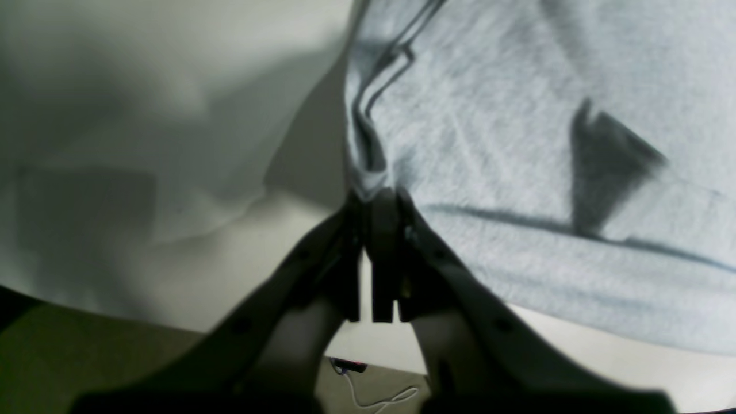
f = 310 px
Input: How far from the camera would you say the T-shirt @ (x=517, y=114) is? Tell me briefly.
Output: The depth of the T-shirt @ (x=517, y=114) is 15 cm.
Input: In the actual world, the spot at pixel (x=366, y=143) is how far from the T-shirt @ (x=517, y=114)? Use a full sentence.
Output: Going straight from the spot at pixel (x=366, y=143) to the T-shirt @ (x=517, y=114) covers 8 cm.
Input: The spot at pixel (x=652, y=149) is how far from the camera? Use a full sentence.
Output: From the look of it, the spot at pixel (x=652, y=149) is 17 cm from the camera.
